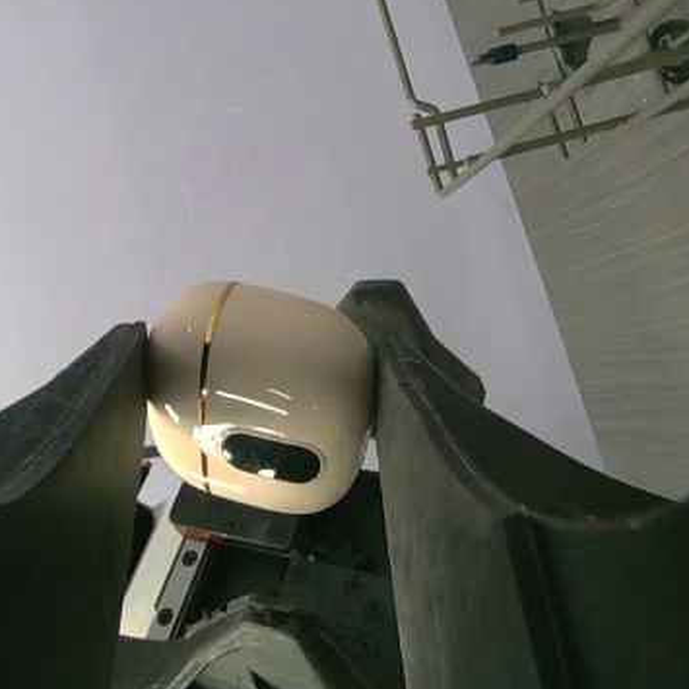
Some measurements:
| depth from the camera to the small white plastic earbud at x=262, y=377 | 13 centimetres. |
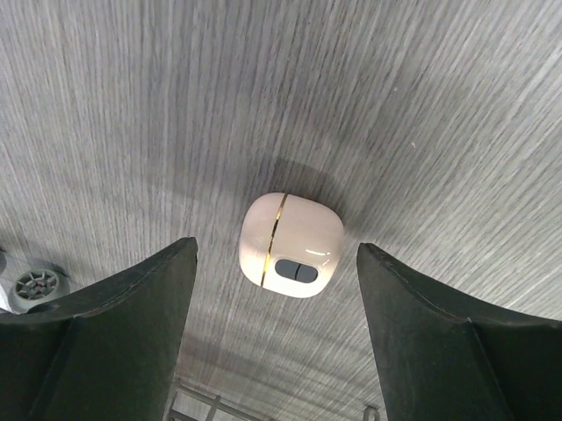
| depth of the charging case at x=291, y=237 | 14 centimetres. |
